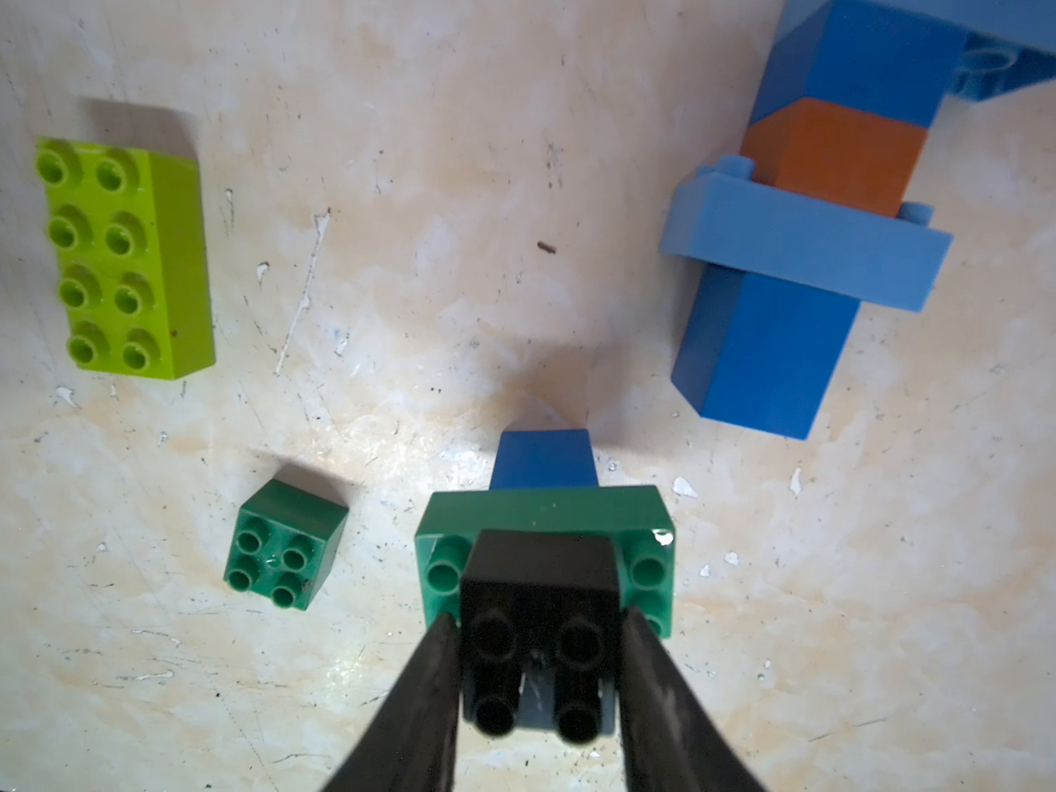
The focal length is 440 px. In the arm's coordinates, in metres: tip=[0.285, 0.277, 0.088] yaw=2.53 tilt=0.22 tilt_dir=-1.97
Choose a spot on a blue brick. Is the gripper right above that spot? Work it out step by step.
Blue brick: at (545, 459)
Where the gripper would land: (538, 633)
Gap right in the picture ≈ -0.001 m
Gap up in the picture ≈ 0.015 m
Picture right, in the arm's axes = (cos(yaw), sin(yaw)) = (cos(2.53), sin(2.53)) = (-0.819, 0.574)
Picture up, in the arm's axes = (-sin(yaw), cos(yaw)) = (-0.574, -0.819)
Move = gap right × picture right + gap up × picture up = -0.001 × (-0.819, 0.574) + 0.015 × (-0.574, -0.819) = (-0.008, -0.013) m
Goal = tip + move = (0.285, 0.277) + (-0.008, -0.013) = (0.277, 0.264) m
Length of the move = √((-0.008)² + (-0.013)²) = 0.015 m
Lined up (within 0.02 m)? 0.015 < 0.02, so yes
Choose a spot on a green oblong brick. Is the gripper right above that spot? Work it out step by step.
Green oblong brick: at (545, 511)
Where the gripper would land: (538, 633)
Gap right in the picture ≈ 0.001 m
Gap up in the picture ≈ 0.016 m
Picture right, in the arm's axes = (cos(yaw), sin(yaw)) = (cos(2.53), sin(2.53)) = (-0.819, 0.574)
Picture up, in the arm's axes = (-sin(yaw), cos(yaw)) = (-0.574, -0.819)
Move = gap right × picture right + gap up × picture up = 0.001 × (-0.819, 0.574) + 0.016 × (-0.574, -0.819) = (-0.010, -0.013) m
Goal = tip + move = (0.285, 0.277) + (-0.010, -0.013) = (0.275, 0.264) m
Length of the move = √((-0.010)² + (-0.013)²) = 0.016 m
Lined up (within 0.02 m)? 0.016 < 0.02, so yes
